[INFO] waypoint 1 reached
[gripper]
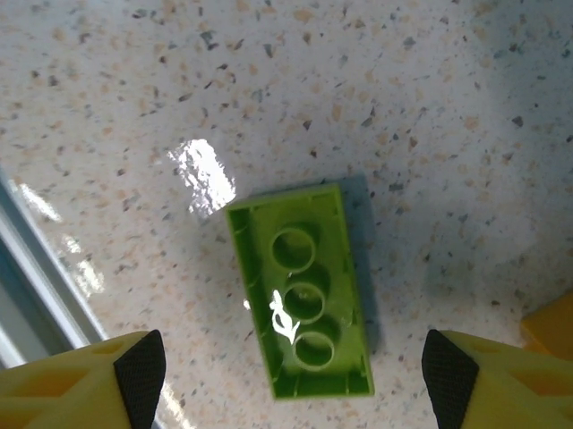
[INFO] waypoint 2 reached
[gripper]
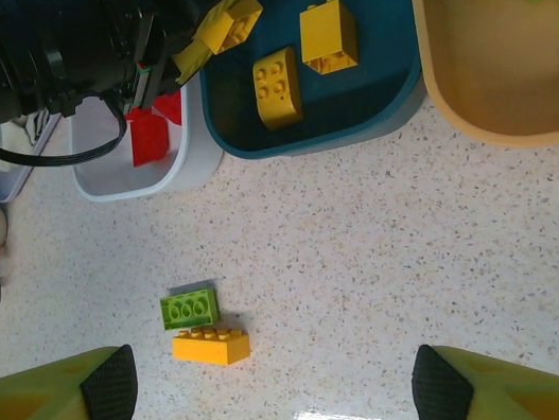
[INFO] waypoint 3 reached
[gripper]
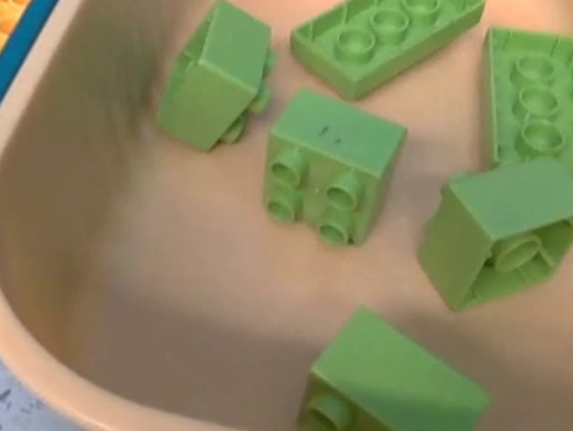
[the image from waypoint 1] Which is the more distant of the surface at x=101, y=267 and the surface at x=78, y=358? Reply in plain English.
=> It would be the surface at x=101, y=267.
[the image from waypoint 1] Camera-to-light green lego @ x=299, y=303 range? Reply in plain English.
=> Roughly 105 mm from the viewpoint.
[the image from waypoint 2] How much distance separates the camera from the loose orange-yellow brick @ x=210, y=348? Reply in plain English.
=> Somewhere near 346 mm.
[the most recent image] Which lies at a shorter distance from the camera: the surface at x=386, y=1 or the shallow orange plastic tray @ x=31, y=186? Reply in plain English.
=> the shallow orange plastic tray @ x=31, y=186
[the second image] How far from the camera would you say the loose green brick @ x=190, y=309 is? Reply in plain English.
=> That's 386 mm.
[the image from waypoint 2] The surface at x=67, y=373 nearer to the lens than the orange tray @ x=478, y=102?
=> Yes
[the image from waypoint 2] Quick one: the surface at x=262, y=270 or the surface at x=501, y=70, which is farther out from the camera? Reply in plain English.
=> the surface at x=262, y=270
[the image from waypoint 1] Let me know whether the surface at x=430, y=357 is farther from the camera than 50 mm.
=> Yes
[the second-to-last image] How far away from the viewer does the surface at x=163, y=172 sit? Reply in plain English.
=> 421 mm, roughly.
